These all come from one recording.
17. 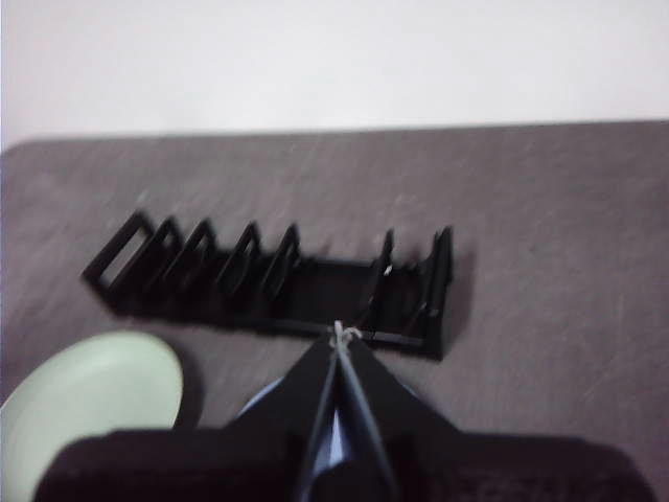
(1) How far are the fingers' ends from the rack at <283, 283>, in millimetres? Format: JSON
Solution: {"value_mm": 426}
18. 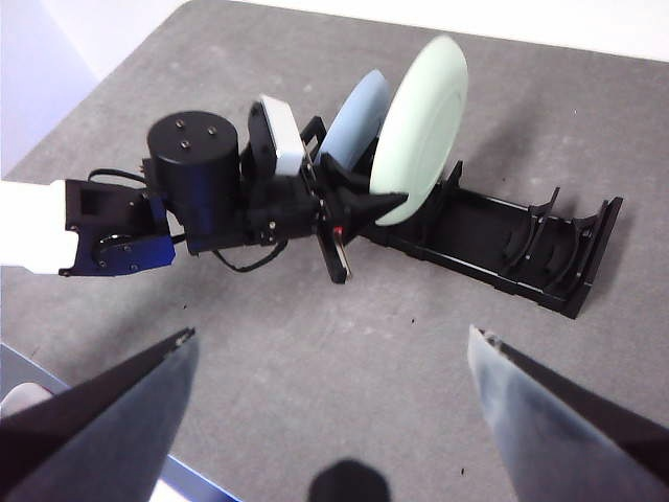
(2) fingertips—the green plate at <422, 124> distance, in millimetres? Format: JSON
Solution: {"value_mm": 309}
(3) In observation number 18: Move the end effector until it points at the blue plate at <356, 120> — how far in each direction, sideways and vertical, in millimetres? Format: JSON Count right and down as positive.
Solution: {"right_mm": 16, "down_mm": -19}
